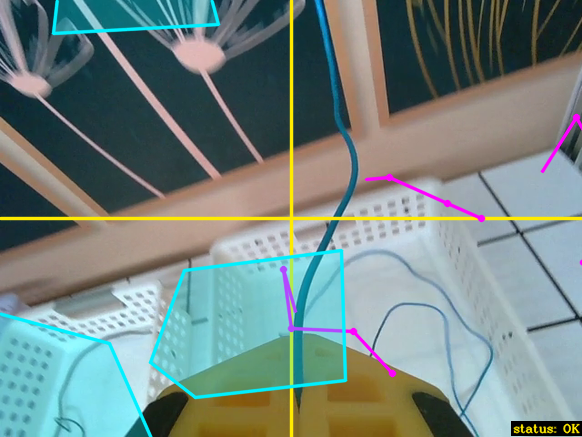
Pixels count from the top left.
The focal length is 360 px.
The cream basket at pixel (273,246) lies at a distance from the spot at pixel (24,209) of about 0.293 metres.
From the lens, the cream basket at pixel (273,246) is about 0.404 metres away.
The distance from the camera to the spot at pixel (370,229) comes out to 0.401 metres.
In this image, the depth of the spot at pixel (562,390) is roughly 0.295 metres.
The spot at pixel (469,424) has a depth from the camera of 0.298 metres.
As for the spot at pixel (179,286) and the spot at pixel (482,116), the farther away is the spot at pixel (179,286).
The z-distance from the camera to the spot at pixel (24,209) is 0.412 metres.
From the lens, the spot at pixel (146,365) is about 0.421 metres away.
